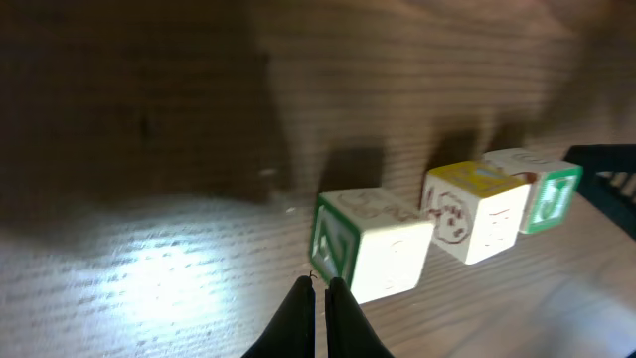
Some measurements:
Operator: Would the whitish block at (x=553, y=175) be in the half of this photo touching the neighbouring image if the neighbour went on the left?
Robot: No
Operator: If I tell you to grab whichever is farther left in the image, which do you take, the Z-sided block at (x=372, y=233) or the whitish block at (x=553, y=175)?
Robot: The Z-sided block
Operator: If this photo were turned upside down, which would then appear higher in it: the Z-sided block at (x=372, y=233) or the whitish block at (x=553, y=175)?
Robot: The Z-sided block
